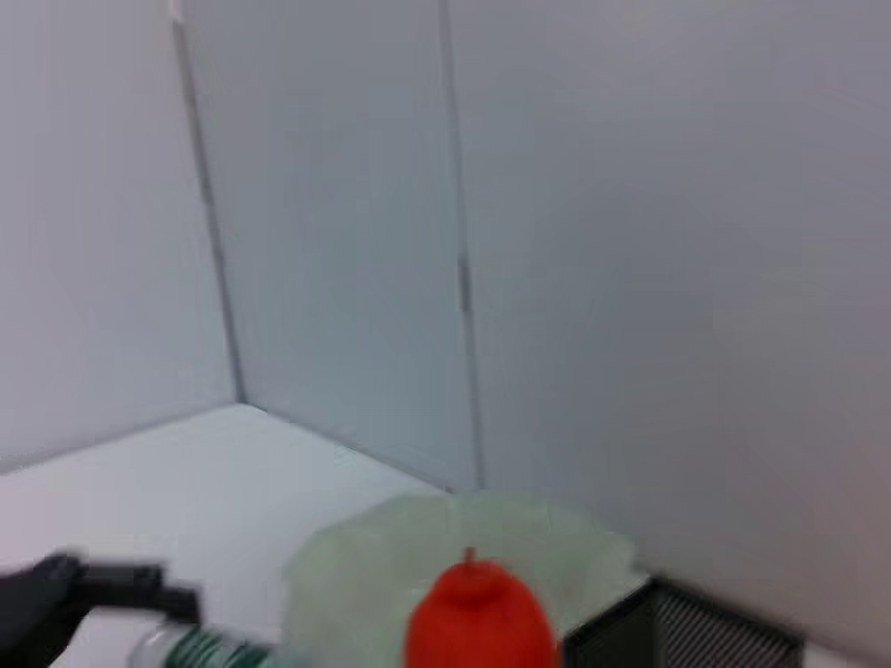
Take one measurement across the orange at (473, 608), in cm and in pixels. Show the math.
True span ≈ 6.9 cm
Edge pixels: (416, 608), (540, 608)
Span in the image = 540 - 416 = 124 px
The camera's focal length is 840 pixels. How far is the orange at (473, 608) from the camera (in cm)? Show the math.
Distance = focal length × true span / span in the image = 840 × 6.9 / 124 = 46.7 cm
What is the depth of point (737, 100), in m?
0.445
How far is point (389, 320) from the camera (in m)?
0.731
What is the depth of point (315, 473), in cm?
78.1
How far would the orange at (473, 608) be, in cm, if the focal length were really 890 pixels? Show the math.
Distance = focal length × true span / span in the image = 890 × 6.9 / 124 = 49.5 cm
